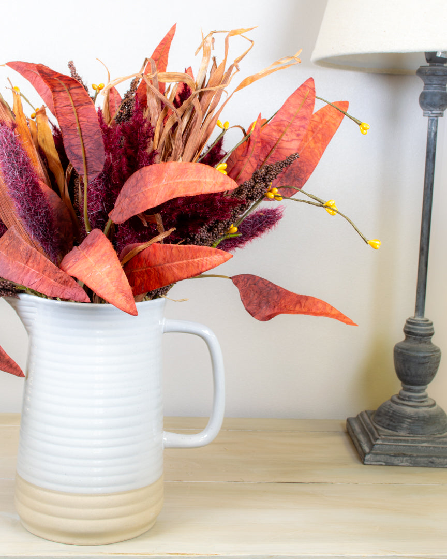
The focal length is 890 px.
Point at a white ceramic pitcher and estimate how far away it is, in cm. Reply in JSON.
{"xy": [98, 418], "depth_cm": 81.2}
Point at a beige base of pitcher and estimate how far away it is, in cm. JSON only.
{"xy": [88, 514], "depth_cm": 81.6}
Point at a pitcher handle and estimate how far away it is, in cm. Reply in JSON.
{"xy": [217, 384], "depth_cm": 89.2}
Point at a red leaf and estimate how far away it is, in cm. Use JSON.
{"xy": [166, 186], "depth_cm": 72.1}
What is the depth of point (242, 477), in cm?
99.2
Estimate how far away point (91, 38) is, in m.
1.12
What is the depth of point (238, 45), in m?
1.14
